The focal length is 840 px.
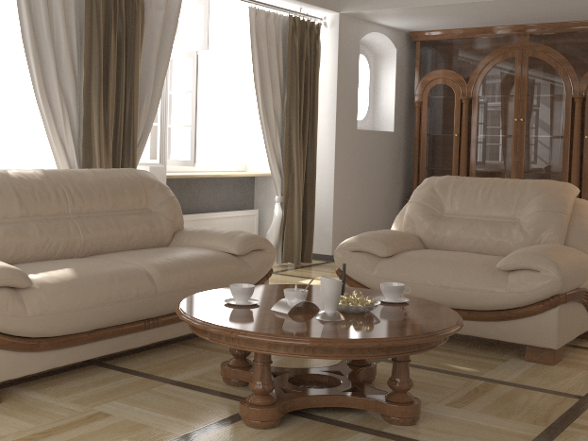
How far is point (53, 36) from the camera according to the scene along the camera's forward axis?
16.8ft

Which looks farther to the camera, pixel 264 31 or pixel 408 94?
pixel 408 94

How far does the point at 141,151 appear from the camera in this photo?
5.82 m

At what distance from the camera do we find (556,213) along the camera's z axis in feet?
15.8

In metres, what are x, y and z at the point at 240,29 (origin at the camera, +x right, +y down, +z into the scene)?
(-0.53, -1.88, 8.16)

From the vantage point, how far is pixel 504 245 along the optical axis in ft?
16.1

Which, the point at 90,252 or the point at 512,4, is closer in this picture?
the point at 90,252

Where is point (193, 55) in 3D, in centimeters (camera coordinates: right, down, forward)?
(-80, -131, 653)

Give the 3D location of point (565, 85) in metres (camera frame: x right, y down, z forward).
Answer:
(2.56, -1.28, 8.05)

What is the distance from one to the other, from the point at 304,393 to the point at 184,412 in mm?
476

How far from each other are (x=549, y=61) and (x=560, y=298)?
14.6 ft

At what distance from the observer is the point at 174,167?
24.3 feet

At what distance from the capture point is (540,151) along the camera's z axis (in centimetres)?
822

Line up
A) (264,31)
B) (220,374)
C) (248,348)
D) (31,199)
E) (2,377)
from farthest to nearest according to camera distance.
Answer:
(264,31), (31,199), (220,374), (2,377), (248,348)

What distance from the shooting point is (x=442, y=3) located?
7139mm

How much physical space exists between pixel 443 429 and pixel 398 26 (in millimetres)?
5925

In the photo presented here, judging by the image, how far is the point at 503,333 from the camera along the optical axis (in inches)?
175

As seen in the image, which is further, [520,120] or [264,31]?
[520,120]

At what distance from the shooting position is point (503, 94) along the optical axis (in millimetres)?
8380

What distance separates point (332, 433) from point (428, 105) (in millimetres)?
6142

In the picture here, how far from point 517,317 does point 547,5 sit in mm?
3703

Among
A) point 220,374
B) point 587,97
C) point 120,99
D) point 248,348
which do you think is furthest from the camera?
point 587,97

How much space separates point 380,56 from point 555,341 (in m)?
5.09
